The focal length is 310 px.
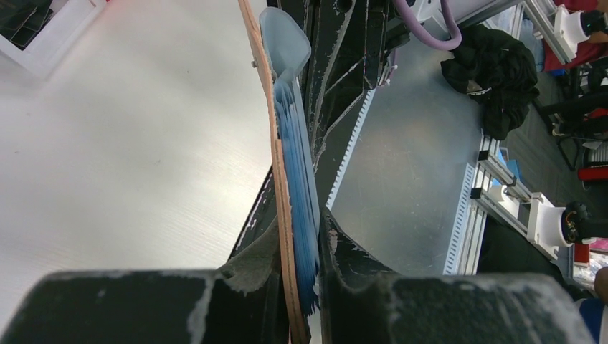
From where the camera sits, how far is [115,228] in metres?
0.367

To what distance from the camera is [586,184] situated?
3.570 metres

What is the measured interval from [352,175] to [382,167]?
0.082 m

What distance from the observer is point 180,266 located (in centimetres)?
40.0

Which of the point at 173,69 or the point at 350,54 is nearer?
the point at 350,54

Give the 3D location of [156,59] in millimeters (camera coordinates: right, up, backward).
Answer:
(-204, 153, -413)

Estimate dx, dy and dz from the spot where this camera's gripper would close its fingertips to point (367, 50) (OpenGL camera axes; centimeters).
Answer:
(3.8, 9.3, -3.9)

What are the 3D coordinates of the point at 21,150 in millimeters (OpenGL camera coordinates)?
(-309, 24, -330)

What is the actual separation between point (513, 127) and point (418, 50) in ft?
1.262

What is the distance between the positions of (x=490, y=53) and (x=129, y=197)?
832 millimetres

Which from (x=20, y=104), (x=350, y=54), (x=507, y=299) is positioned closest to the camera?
(x=507, y=299)

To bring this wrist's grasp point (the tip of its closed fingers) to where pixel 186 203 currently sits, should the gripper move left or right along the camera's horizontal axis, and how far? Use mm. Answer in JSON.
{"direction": "left", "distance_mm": 161}

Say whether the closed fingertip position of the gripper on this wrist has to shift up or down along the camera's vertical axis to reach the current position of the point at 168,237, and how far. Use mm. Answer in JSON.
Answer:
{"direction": "down", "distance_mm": 65}

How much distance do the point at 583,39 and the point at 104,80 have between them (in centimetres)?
154.5

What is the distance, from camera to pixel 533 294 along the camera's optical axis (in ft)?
0.111

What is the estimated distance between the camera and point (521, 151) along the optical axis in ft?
9.089

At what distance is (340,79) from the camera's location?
18.6 centimetres

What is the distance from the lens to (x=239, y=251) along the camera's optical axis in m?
0.445

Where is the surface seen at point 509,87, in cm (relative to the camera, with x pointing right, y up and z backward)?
(52.3, 22.2, -80.2)

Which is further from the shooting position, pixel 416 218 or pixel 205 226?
pixel 416 218

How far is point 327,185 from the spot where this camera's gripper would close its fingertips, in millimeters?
390

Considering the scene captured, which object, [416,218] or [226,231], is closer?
[226,231]

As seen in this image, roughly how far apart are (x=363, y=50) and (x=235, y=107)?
1.032 ft

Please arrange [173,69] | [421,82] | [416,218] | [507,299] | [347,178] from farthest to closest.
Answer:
[421,82], [416,218], [347,178], [173,69], [507,299]

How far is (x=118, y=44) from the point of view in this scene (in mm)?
390

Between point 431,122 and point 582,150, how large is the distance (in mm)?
4084

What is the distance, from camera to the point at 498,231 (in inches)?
31.91
